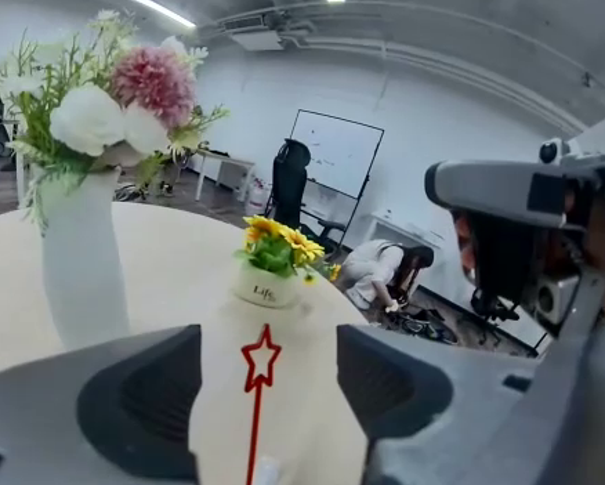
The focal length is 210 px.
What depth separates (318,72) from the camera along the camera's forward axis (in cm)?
270.4

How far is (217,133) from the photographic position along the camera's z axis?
11.693 feet

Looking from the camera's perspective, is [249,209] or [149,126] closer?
[149,126]

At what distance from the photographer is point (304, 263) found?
0.394 metres

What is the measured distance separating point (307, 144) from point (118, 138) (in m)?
2.756

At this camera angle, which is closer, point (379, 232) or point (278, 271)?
point (278, 271)

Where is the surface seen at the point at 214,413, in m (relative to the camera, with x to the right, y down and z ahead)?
(-0.097, 0.210, 0.201)

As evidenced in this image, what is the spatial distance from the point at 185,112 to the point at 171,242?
45.6 centimetres

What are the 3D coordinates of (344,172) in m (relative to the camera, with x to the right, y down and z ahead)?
(0.526, -0.849, 2.449)

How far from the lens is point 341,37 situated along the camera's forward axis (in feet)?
6.430

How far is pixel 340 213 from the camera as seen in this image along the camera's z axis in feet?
9.281

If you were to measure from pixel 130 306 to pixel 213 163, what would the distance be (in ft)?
13.270

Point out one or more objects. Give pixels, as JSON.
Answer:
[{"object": "star stick", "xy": [253, 423]}]

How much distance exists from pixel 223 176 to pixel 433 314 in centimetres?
385.5

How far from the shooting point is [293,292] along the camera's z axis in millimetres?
425

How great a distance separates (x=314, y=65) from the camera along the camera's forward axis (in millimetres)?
2695

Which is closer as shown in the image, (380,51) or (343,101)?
(380,51)

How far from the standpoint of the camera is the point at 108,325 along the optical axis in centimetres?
16.3
